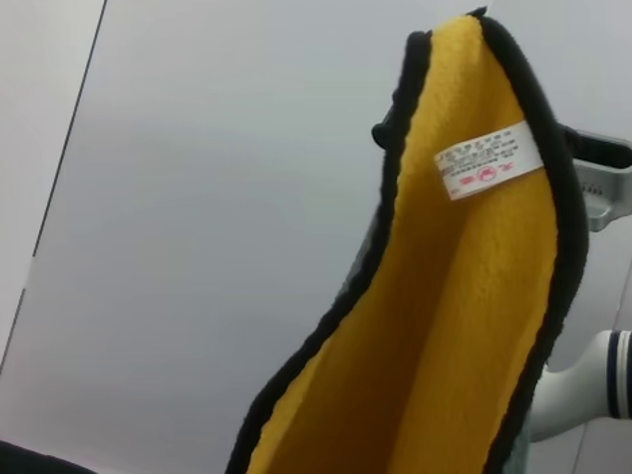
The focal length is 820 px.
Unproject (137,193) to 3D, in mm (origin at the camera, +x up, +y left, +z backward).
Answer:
(45, 184, -842)

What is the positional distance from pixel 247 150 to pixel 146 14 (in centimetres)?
17.5

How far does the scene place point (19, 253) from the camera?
0.83m

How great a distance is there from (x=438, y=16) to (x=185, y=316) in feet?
1.31

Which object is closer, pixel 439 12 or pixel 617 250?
pixel 439 12

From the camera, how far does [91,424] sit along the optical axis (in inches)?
33.17

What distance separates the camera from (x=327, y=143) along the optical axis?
0.84 metres

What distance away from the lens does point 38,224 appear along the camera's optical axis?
0.85 meters

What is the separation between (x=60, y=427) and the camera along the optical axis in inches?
33.23

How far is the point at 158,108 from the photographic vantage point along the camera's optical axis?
0.84m

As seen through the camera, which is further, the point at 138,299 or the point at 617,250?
the point at 617,250

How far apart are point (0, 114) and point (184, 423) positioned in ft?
1.15

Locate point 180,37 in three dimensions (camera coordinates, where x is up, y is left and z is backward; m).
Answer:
(0.206, 0.139, -0.840)

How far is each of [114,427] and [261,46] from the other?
1.368ft

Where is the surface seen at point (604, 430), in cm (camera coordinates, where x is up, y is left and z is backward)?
(-29.3, -43.7, -127.8)

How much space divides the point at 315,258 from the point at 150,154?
0.20 meters

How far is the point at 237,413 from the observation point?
838 mm

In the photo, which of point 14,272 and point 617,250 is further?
point 617,250

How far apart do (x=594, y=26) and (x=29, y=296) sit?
2.888 ft

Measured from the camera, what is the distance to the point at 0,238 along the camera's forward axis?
0.79 metres

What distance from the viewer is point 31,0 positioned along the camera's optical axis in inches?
28.59
